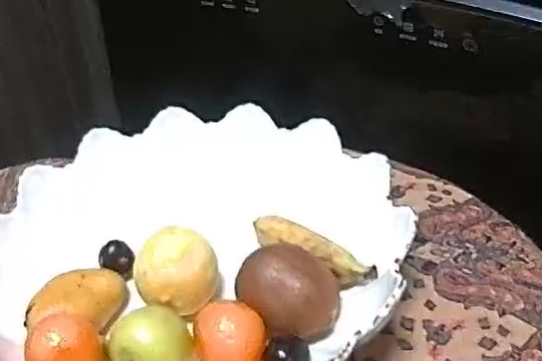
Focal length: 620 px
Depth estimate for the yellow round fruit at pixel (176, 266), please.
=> From where the picture was taken, the yellow round fruit at pixel (176, 266) is about 37.0 cm away.
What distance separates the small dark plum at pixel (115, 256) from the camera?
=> Along the camera's viewing axis, the small dark plum at pixel (115, 256) is 41.6 cm out.
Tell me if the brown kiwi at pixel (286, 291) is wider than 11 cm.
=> No.
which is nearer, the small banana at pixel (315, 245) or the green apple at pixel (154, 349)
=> Between the green apple at pixel (154, 349) and the small banana at pixel (315, 245), the nearer to the camera turns out to be the green apple.
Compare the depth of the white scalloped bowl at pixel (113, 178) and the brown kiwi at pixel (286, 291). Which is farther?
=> Between the white scalloped bowl at pixel (113, 178) and the brown kiwi at pixel (286, 291), the greater distance from the camera belongs to the white scalloped bowl.
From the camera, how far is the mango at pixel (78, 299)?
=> The mango at pixel (78, 299) is at a depth of 36.9 cm.
